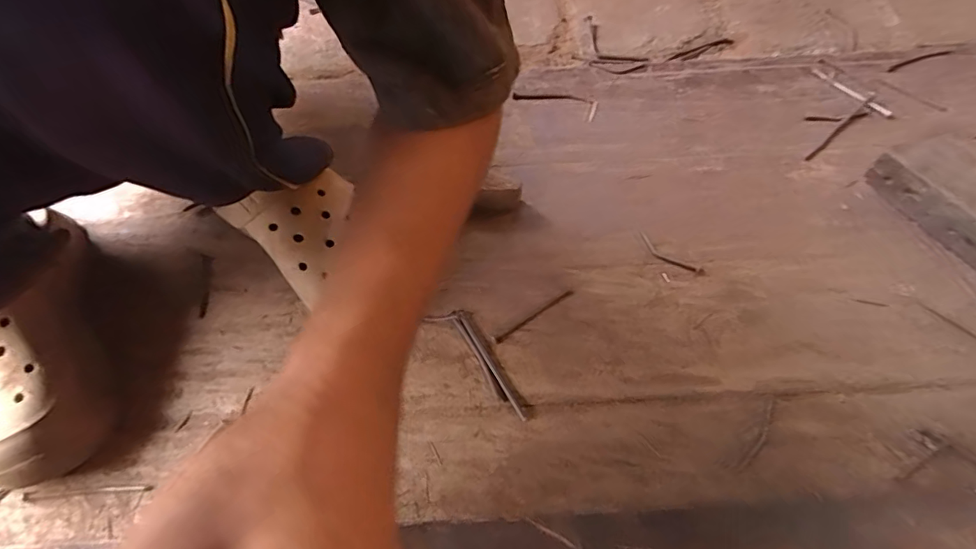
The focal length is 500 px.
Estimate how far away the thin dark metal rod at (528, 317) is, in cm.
46.6
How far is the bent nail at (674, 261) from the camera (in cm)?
49.3
